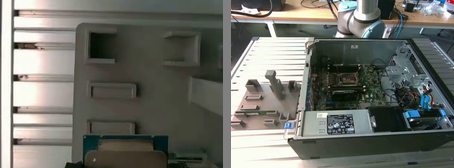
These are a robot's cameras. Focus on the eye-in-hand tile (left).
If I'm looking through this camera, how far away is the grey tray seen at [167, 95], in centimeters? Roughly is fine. Roughly 36 cm from the viewpoint.
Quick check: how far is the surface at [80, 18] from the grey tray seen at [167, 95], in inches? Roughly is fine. Best guess: 6 in.
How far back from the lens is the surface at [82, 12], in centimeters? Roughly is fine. Approximately 35 cm.
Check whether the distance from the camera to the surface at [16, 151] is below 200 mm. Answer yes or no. no
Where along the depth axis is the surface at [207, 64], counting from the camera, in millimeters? Roughly 360 mm.
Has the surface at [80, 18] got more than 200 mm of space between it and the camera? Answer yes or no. yes
